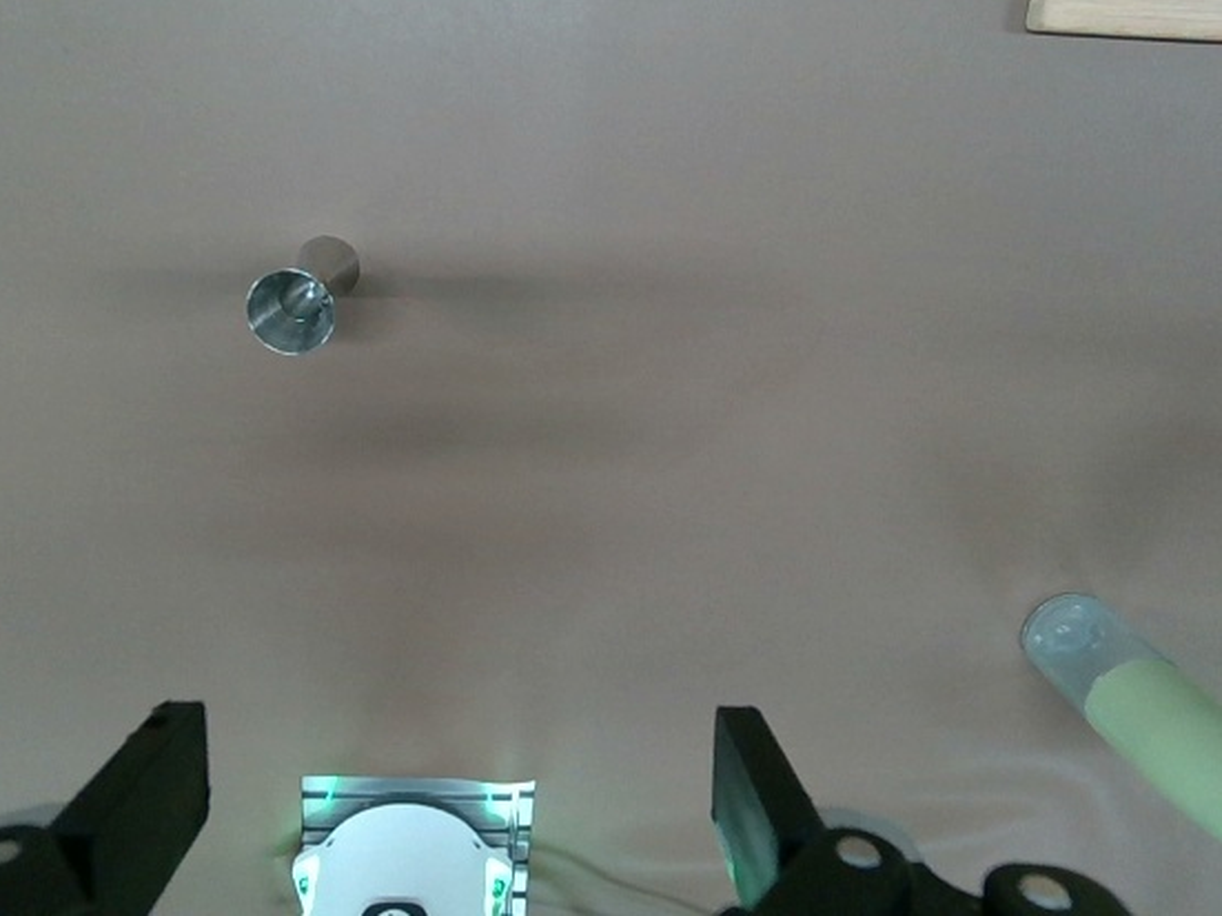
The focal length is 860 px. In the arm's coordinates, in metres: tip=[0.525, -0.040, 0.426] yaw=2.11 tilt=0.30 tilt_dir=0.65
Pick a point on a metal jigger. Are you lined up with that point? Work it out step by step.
Metal jigger: at (293, 300)
Spot straight below the gripper: (479, 241)
Gap right in the picture: about -0.102 m
Gap up in the picture: about -0.008 m
Picture right, in the arm's axes = (cos(yaw), sin(yaw)) = (cos(2.11), sin(2.11)) = (-0.513, 0.858)
Picture up, in the arm's axes = (-sin(yaw), cos(yaw)) = (-0.858, -0.513)
Move = gap right * picture right + gap up * picture up = -0.102 * (-0.513, 0.858) + (-0.008) * (-0.858, -0.513) = (0.059, -0.083) m
New position = tip + move = (0.525, -0.040) + (0.059, -0.083) = (0.584, -0.123) m
Distance to move = sqrt(0.059^2 + (-0.083)^2) = 0.102 m
Lined up (within 0.02 m)? 0.102 >= 0.02, so no
